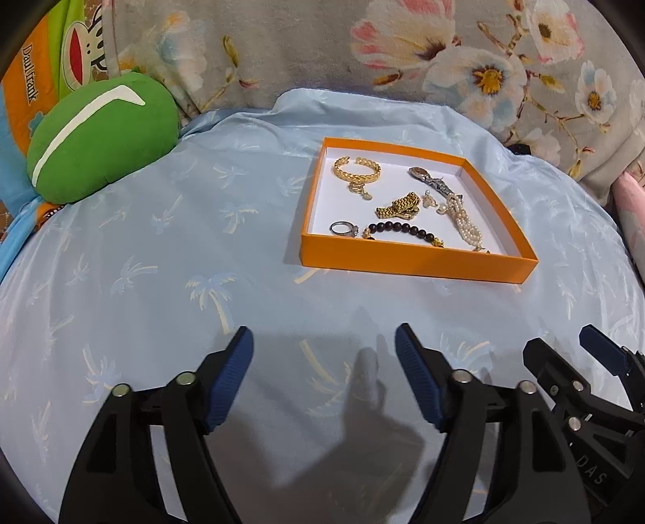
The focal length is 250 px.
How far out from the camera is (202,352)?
12.9 centimetres

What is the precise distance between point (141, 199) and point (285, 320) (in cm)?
25.3

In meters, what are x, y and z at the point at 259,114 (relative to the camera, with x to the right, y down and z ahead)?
(-0.111, -0.258, 0.371)

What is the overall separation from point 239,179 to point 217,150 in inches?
4.04

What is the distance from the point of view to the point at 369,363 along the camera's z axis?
5.20 inches

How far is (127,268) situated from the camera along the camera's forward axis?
170 mm

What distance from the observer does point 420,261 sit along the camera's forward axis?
16.9 cm

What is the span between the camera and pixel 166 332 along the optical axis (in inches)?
5.32

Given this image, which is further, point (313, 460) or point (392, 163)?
point (392, 163)

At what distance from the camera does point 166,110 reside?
345 millimetres

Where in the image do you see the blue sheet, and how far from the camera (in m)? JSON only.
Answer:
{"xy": [161, 282], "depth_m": 0.163}

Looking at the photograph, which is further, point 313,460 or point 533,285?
point 533,285

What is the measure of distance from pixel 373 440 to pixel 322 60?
49.9 centimetres

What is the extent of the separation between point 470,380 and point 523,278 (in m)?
0.170

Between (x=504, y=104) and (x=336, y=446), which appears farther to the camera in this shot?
(x=504, y=104)

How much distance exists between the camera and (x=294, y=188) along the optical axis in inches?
10.27

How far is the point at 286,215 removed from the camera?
0.225 meters

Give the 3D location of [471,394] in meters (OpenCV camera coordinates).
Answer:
(0.048, 0.042, 0.060)
